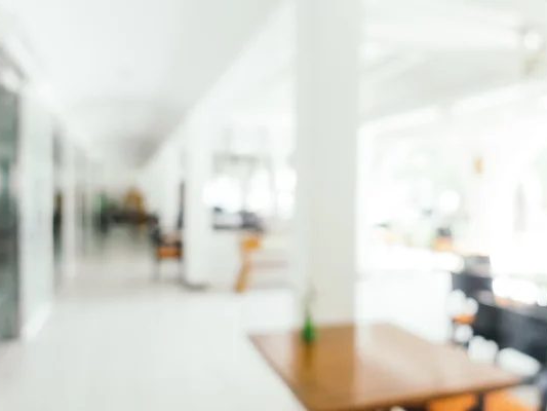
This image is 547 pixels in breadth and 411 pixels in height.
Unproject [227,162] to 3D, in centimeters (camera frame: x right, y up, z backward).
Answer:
(-103, 95, -986)

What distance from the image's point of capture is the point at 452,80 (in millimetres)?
5947

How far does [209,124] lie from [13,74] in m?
2.98

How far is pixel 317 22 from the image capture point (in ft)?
7.45

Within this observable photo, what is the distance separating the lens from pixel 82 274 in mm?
7445

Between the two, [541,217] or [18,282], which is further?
[541,217]

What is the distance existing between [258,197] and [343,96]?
8.12 meters

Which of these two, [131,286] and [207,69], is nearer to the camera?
[207,69]

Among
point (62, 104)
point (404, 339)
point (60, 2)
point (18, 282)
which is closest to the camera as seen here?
point (404, 339)

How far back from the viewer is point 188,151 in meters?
6.62

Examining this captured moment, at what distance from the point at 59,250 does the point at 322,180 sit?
5.64 meters

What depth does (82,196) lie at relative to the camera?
30.8 ft

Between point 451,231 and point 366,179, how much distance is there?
12.4 ft

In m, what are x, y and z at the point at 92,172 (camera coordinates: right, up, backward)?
(-5.15, 0.95, -12.62)

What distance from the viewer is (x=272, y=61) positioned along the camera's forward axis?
5.04 metres

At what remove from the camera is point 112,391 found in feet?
9.92

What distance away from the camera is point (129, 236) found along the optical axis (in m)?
14.6

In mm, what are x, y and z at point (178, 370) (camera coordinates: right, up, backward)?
(-732, -1264, -3389)

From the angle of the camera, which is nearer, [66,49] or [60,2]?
[60,2]

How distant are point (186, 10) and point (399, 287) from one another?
5140mm

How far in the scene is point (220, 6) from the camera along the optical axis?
10.1ft

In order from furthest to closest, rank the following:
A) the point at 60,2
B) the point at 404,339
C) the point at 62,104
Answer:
1. the point at 62,104
2. the point at 60,2
3. the point at 404,339

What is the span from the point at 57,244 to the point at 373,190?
6.51 metres
